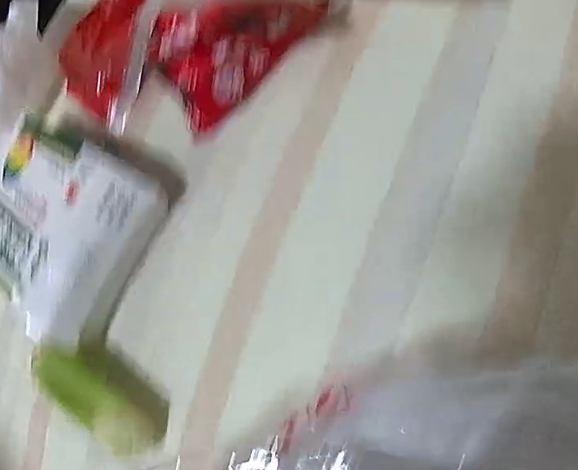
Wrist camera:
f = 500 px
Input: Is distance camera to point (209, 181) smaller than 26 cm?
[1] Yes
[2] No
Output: 1
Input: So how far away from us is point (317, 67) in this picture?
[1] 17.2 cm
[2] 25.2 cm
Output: 1
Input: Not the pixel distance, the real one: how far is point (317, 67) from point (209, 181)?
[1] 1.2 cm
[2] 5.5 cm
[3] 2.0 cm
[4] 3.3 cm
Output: 2
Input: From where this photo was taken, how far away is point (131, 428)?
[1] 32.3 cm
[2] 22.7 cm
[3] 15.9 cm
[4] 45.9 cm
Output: 3
